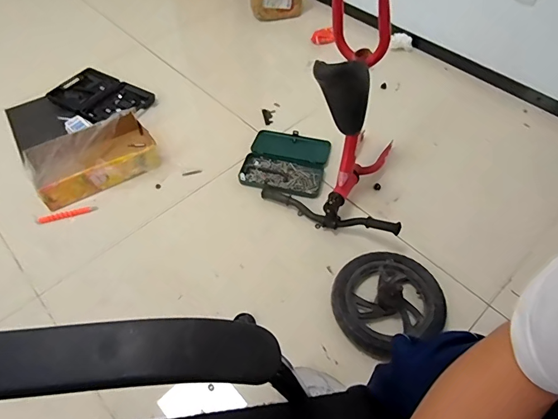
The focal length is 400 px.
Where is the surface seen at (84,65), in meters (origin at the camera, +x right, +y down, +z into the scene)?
(-0.771, -0.571, 1.573)

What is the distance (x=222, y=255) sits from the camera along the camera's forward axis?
1078 millimetres

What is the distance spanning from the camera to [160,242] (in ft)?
3.656

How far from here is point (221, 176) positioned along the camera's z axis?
1.224 metres

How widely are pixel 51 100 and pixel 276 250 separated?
3.382ft

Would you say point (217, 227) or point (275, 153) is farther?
point (275, 153)

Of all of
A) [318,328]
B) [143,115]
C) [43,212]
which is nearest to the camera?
[318,328]

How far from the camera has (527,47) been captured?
4.357 ft

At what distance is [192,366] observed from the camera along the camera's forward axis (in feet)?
0.902

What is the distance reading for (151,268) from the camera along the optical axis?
1065 millimetres

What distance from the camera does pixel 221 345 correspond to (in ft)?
0.973

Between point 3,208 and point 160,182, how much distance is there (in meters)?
0.462

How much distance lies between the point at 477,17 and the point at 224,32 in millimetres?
1024

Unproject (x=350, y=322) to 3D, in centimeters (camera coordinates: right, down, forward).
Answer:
(16.4, 25.8, 90.5)

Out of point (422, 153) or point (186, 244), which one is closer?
point (186, 244)

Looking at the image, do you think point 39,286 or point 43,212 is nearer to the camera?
point 39,286

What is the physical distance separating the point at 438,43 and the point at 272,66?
2.183 feet

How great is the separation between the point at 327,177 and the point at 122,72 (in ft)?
3.075

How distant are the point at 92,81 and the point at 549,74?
162.8 centimetres

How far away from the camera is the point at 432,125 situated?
1328 millimetres

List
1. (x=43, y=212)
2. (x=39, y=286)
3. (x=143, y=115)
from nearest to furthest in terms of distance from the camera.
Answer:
1. (x=39, y=286)
2. (x=43, y=212)
3. (x=143, y=115)

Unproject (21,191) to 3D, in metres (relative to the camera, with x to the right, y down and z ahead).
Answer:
(-0.790, -0.055, 1.219)

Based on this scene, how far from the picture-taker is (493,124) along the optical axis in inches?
52.61
